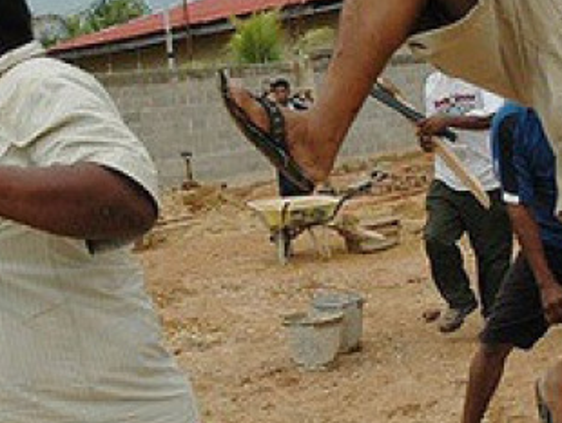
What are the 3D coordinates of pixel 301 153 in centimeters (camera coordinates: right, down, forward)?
(4, -12, 225)

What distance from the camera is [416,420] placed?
222 inches

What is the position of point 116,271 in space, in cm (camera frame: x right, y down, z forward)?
(-36, 13, 245)

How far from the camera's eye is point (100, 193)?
2.14 meters

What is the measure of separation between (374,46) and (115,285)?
0.77 metres

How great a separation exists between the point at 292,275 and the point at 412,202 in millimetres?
4423

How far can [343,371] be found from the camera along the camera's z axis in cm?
676

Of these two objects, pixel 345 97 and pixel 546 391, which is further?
pixel 546 391

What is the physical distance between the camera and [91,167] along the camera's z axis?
2151mm

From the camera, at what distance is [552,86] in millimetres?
2422

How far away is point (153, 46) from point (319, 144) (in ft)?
76.1

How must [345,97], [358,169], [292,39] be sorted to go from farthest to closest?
[292,39]
[358,169]
[345,97]

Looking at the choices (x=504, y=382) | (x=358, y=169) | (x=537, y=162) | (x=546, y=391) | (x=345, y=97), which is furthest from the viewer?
(x=358, y=169)

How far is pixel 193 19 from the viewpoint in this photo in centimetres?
2580

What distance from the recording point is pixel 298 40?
72.1 ft

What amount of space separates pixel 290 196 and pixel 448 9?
9.44 meters

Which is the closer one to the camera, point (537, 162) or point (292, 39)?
point (537, 162)

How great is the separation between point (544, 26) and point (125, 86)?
42.5 ft

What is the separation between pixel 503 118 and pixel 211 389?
2935 mm

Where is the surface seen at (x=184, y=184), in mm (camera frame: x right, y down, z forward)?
(-1347, -380, 15465)

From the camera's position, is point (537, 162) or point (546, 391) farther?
point (537, 162)

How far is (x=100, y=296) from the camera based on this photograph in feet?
7.88

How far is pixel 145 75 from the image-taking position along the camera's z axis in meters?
15.2
